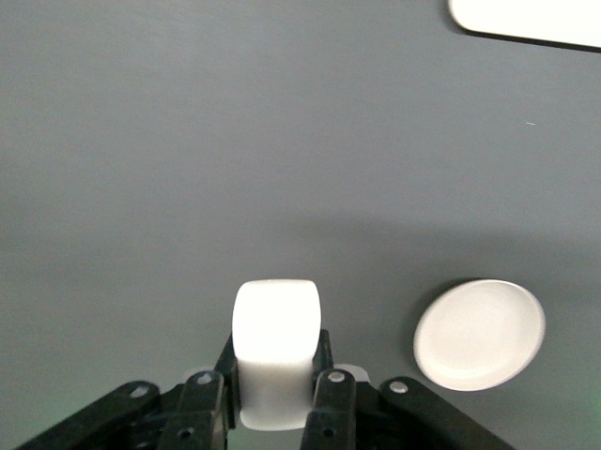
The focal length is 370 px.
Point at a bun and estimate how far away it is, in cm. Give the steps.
Pixel: (274, 350)
Edges: (275, 279), (277, 430)
Apparent size = sqrt((277 - 275)^2 + (430 - 279)^2) = 151 px
Actual size: about 6.2 cm
Distance from the camera = focal length * actual size / apparent size = 370 * 6.2 / 151 = 15.2 cm
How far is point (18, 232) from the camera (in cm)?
48.4
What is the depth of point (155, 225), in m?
0.492
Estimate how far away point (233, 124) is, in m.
0.457
